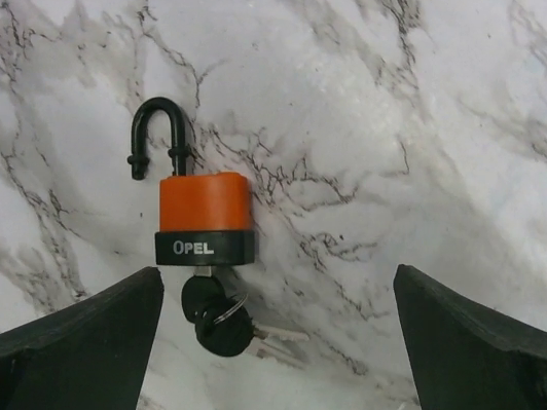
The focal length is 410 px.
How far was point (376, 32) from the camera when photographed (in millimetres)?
179

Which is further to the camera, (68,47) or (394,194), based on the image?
(68,47)

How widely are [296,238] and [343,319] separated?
4.4cm

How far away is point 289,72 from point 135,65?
84 millimetres

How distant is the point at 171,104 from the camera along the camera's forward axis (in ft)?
0.666

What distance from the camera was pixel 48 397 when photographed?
81 millimetres

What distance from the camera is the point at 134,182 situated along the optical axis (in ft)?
0.717

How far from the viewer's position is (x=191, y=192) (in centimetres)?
18.4

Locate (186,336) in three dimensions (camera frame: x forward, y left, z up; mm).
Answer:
(212, 46, -69)

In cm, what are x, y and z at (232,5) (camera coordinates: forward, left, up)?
(19.9, 1.9, 9.6)

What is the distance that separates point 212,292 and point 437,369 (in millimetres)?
110

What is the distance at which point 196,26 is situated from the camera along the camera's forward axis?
205 mm

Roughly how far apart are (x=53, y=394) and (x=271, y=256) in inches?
4.83

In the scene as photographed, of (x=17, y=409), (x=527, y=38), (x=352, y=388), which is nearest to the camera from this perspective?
(x=17, y=409)

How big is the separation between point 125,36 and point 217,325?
155 mm

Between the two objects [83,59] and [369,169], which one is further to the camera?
[83,59]

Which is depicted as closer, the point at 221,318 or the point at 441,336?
the point at 441,336

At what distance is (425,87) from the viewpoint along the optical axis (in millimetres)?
173

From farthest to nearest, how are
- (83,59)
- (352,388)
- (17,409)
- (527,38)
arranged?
(83,59)
(352,388)
(527,38)
(17,409)

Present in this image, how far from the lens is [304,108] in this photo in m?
0.190

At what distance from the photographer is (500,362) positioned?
7.0 centimetres

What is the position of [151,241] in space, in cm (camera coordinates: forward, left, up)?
(21.6, 6.4, -2.0)

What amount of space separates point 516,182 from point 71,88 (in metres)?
0.229
